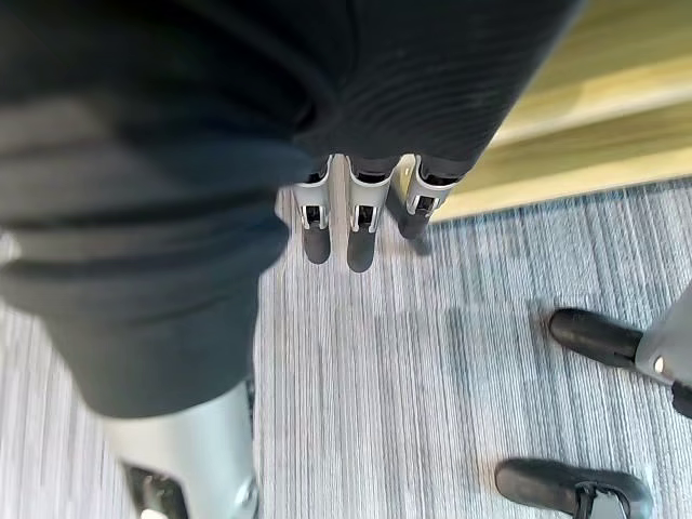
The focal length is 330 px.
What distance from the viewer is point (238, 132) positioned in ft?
0.149

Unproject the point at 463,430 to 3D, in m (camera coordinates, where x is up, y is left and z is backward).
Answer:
(-0.258, -0.205, -0.531)

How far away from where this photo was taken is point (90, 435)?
2.826 feet

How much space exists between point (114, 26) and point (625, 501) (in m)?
0.661

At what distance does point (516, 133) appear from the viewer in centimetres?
28.8

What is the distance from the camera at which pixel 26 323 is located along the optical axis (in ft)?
3.638

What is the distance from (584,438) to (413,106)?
1.972 ft

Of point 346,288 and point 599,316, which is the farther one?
point 346,288

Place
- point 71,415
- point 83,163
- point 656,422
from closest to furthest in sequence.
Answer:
point 83,163 → point 656,422 → point 71,415

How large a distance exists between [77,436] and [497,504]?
1047 mm

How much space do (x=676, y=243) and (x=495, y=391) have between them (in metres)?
0.338

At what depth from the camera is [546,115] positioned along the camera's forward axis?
0.271m

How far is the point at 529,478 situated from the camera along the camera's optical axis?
46.9cm

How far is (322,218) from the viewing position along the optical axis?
0.433 ft

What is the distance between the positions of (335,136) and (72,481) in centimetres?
122.5

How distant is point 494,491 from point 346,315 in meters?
0.367

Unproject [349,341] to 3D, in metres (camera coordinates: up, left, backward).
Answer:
(-0.130, -0.023, -0.620)

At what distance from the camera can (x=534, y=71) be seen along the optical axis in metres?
0.062

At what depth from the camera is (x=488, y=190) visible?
1.517 feet

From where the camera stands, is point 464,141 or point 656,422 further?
point 656,422

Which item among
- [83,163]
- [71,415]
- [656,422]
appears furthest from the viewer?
[71,415]

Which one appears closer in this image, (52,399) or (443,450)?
(443,450)

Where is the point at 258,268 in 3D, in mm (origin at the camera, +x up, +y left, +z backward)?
(1, 15, -61)
